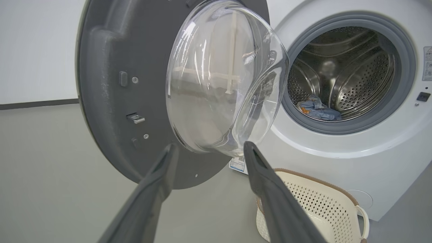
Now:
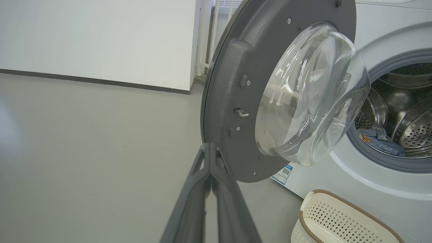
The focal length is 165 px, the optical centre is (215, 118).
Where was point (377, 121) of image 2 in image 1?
[313, 92]
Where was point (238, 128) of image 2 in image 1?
[146, 136]
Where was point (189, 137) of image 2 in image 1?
hidden
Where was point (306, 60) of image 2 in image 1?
[205, 41]
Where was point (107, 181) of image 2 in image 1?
[41, 224]
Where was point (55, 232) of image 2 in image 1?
out of view
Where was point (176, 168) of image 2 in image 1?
[127, 186]
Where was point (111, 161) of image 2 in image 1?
[45, 199]
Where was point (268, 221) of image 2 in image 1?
[232, 214]
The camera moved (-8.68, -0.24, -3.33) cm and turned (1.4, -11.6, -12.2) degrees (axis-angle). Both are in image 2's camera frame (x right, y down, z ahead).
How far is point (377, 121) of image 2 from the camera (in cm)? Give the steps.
Same point in image 1: (313, 92)
Lens distortion: too large to triangulate
Depth by eye ≈ 67.5 cm
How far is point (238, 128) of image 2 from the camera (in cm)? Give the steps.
Same point in image 1: (146, 136)
Lens distortion: small
With the camera's turn undone = (146, 136) rotated by (-1.4, 11.6, 12.2) degrees = (180, 128)
Parallax in x = 180 − 238 = -58 px
Pixels from centre = 180 − 215 = -35 px
Depth = (focal length × move right − pixels from centre × move ahead) ÷ parallax = (165 × (-8.68) − (-35) × (-3.33)) ÷ (-58) = (-1432.2 − 116.55) ÷ (-58) = -1548.75 ÷ (-58) = 26.7 cm
